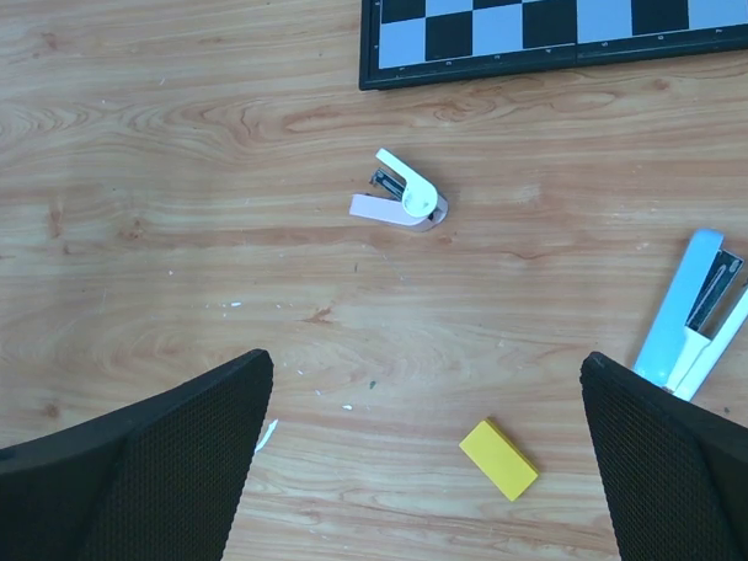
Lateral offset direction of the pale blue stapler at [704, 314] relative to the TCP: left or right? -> right
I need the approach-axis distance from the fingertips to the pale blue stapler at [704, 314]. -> 11.3 cm
